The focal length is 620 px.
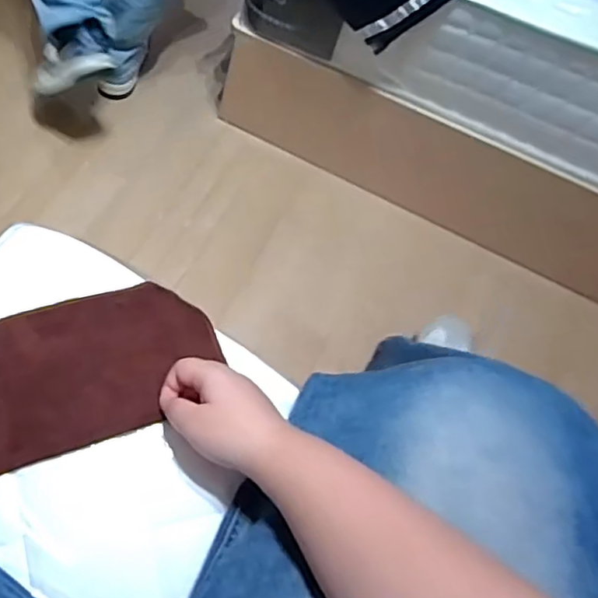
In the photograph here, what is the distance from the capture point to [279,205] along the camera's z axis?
129.9 centimetres

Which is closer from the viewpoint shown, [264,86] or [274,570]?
[274,570]

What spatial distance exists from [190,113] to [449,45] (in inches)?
23.56

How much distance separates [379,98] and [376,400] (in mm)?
739

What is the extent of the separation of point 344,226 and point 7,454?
0.860 m

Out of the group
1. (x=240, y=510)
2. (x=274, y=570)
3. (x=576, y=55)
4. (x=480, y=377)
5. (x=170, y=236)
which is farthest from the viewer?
(x=170, y=236)

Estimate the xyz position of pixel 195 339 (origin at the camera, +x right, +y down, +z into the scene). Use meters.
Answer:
(-0.108, 0.040, 0.631)

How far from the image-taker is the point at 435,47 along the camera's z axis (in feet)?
3.520

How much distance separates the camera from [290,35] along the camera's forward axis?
1156mm

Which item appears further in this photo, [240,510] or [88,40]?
[88,40]

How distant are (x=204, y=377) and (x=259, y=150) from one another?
90.7cm

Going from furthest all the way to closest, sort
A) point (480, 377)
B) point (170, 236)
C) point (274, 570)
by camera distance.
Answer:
point (170, 236) → point (480, 377) → point (274, 570)

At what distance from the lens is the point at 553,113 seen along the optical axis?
110.0cm

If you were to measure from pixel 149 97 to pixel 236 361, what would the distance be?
96.2 cm

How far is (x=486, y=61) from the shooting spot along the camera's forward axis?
3.497 ft

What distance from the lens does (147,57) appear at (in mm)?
1447

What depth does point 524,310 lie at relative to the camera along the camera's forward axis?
4.235 feet

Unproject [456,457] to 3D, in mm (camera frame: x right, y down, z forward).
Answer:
(118, 124, 553)

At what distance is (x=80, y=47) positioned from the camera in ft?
3.574

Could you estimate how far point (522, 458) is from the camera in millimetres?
557

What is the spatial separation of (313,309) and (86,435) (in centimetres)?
73.1

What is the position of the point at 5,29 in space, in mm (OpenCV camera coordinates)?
(-694, -644, 1327)

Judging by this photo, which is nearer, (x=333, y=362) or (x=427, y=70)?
(x=427, y=70)
